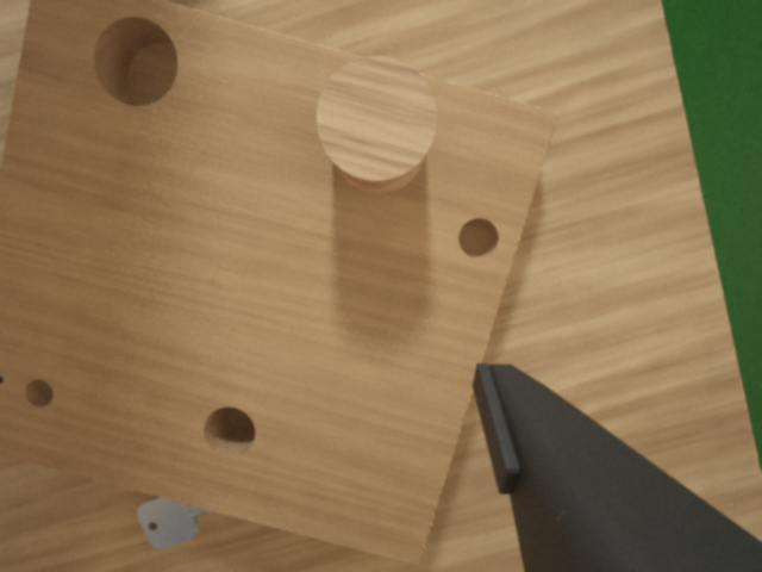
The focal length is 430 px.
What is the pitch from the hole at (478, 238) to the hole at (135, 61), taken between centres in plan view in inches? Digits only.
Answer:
5.2
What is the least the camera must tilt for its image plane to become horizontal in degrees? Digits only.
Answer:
6
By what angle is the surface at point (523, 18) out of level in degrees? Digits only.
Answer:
0
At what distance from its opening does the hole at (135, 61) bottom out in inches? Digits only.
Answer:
0.7
